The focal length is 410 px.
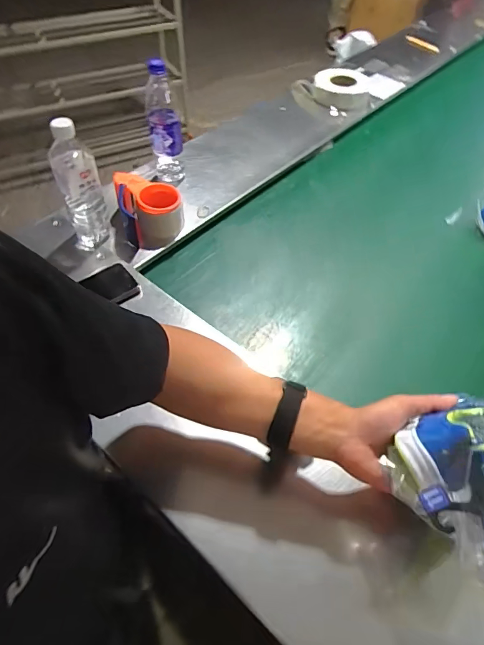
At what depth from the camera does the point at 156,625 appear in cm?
49.6

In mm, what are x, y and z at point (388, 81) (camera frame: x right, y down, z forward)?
(445, -730, 1242)

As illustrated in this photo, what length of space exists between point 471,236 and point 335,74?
0.642 metres

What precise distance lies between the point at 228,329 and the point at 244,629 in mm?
404

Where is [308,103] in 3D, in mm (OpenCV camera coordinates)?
(187, -616, 1152)

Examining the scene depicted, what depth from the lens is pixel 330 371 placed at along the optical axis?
651mm

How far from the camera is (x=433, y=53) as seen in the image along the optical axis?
1390mm

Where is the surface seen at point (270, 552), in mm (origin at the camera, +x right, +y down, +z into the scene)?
(32, 258, 460)

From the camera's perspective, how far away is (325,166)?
992mm

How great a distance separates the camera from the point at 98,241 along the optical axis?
0.791m

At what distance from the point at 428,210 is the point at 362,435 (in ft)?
2.203

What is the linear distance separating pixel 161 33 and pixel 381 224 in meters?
1.483

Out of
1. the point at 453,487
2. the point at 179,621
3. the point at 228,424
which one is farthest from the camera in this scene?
the point at 179,621

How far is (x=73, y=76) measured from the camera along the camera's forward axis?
184.6 cm

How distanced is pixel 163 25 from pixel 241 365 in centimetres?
188.7

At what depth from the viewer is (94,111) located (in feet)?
6.572

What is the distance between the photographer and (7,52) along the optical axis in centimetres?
164.8

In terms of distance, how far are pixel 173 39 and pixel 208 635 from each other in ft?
6.893

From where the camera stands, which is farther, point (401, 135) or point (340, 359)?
point (401, 135)

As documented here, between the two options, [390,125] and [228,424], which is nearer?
[228,424]

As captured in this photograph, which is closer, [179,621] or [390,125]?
[179,621]

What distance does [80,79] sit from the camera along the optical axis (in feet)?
6.096

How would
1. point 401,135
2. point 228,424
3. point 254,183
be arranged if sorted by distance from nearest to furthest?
point 228,424 → point 254,183 → point 401,135
